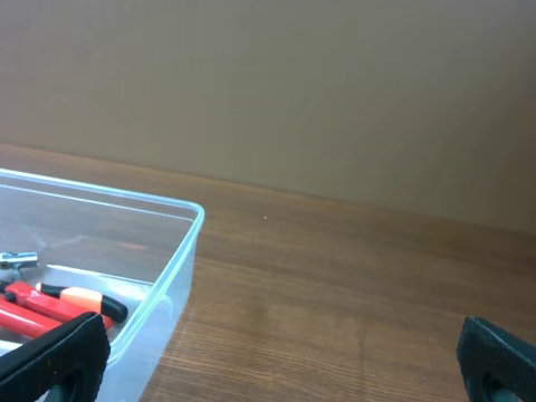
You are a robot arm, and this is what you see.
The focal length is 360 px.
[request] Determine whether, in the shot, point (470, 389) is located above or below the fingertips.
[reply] Below.
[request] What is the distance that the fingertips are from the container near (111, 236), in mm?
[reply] 318 mm.
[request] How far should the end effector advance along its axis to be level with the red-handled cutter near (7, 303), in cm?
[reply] 15.1 cm.
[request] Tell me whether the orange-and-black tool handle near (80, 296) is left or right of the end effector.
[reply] Left.
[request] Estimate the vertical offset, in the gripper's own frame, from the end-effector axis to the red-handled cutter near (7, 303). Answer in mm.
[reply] 121 mm down.
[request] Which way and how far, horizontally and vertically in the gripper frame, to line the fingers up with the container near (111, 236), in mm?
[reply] 174 mm to the left / 113 mm down.
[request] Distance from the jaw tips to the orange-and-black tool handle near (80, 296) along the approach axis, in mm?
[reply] 182 mm.
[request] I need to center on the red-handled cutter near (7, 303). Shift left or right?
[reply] Left.
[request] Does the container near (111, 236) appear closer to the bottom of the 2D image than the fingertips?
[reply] No.
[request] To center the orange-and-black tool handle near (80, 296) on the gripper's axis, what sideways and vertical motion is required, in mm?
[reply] 181 mm to the left / 140 mm down.
